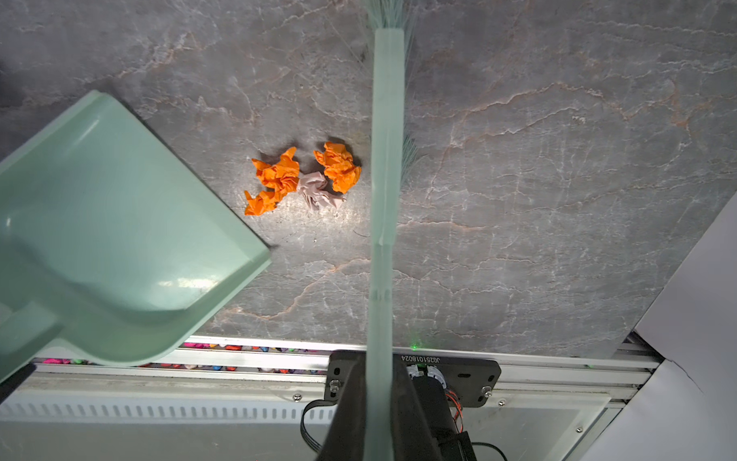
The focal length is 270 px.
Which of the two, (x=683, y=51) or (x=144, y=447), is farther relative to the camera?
(x=144, y=447)

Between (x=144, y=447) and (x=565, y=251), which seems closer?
(x=565, y=251)

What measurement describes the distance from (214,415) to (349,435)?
1.133 feet

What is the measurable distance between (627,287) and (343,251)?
0.980 ft

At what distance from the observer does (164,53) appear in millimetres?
167

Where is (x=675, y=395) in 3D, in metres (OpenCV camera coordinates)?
(0.379, 0.191, 0.329)

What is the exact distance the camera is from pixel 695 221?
249 mm

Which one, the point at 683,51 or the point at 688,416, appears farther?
the point at 688,416

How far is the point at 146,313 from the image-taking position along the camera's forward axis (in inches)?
8.74

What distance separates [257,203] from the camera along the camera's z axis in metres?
0.21

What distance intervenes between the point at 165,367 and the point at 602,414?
0.56m

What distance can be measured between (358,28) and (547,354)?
0.37 metres

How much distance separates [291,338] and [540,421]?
0.36m

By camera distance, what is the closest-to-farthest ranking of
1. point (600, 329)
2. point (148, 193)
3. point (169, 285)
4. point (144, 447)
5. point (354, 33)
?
point (354, 33) → point (148, 193) → point (169, 285) → point (600, 329) → point (144, 447)

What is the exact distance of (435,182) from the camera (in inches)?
8.44

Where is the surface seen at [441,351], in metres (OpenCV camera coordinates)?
(0.081, 0.124, 0.302)

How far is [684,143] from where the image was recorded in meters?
0.21

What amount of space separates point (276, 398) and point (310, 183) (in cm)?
24.8

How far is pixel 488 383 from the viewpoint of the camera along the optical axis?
0.32m

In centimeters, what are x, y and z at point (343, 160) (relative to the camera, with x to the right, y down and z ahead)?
(-1.7, -4.7, 19.2)

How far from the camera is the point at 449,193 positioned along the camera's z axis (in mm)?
219

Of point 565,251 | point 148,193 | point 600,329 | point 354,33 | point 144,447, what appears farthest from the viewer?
point 144,447

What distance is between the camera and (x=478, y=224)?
23.4 cm
